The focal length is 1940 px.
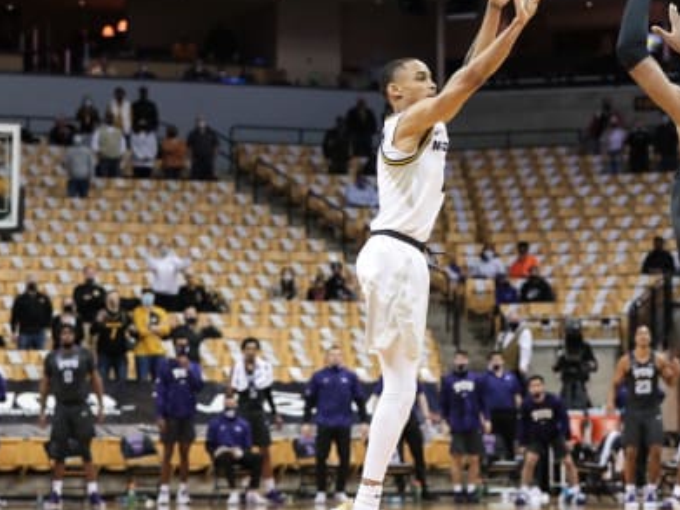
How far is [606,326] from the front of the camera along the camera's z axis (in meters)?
28.7

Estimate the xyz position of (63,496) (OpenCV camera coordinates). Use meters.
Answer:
(-3.26, 2.85, 23.06)

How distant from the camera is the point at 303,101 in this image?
3761 cm

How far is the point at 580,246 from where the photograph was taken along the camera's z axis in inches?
1248

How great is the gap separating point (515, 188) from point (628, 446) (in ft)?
44.6

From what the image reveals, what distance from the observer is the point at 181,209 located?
32.0 m

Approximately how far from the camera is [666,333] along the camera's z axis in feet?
90.0

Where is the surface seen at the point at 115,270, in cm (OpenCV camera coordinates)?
(-332, 23, 2890)

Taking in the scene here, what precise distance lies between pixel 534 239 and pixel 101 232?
728 centimetres

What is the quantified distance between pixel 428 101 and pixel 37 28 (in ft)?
107

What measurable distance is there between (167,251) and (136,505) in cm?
746

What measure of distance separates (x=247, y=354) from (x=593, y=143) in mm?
14977

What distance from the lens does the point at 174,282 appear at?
27888mm

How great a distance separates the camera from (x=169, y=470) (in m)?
21.9

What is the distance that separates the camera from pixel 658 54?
35122mm

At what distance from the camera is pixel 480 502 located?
74.2 ft

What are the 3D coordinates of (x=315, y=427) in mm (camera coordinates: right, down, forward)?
(-296, 2097, 23644)

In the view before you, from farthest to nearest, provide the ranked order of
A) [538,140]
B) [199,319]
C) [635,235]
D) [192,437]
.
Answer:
1. [538,140]
2. [635,235]
3. [199,319]
4. [192,437]

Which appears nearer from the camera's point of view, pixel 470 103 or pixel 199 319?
pixel 199 319

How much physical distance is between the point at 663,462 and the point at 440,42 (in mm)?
15186

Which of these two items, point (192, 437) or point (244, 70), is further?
point (244, 70)

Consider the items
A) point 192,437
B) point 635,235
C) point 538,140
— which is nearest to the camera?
point 192,437
